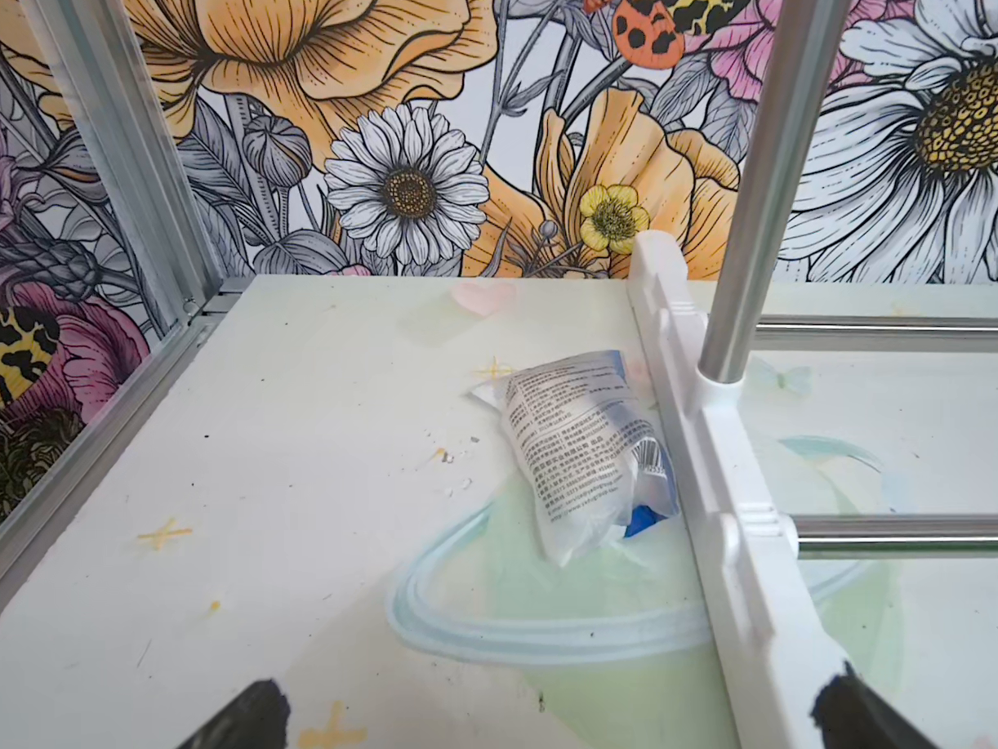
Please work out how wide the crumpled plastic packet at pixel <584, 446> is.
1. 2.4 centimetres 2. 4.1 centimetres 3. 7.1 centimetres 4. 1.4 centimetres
3.
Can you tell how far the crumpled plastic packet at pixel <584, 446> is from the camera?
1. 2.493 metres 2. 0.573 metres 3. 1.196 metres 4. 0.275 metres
4.
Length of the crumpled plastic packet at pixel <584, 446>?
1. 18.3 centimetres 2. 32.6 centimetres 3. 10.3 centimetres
3.
